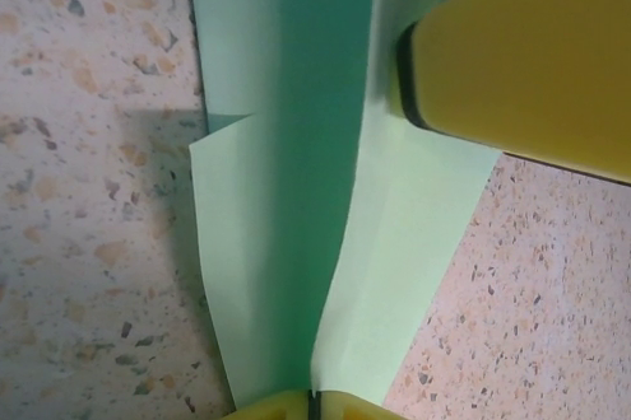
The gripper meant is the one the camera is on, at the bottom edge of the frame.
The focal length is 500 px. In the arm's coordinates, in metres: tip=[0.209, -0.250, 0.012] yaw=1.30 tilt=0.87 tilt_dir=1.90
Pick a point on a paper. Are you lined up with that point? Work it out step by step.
Paper: pixel (301, 13)
Going straight down, the gripper lands at: (295, 409)
Offset right in the image ≈ -0.008 m
Offset up in the image ≈ 0.071 m
Image right, in the arm's axes = (cos(yaw), sin(yaw)) = (cos(1.30), sin(1.30)) = (0.267, 0.964)
Image up, in the arm's axes = (-sin(yaw), cos(yaw)) = (-0.964, 0.267)
Move = offset right · image right + offset up · image up = -0.008 · (0.267, 0.964) + 0.071 · (-0.964, 0.267) = (-0.071, 0.011) m
New position = tip + move = (0.209, -0.250) + (-0.071, 0.011) = (0.138, -0.239) m
Length of the move = √((-0.071)² + 0.011²) = 0.072 m
Lined up (within 0.02 m)? 0.072 ≥ 0.02, so no
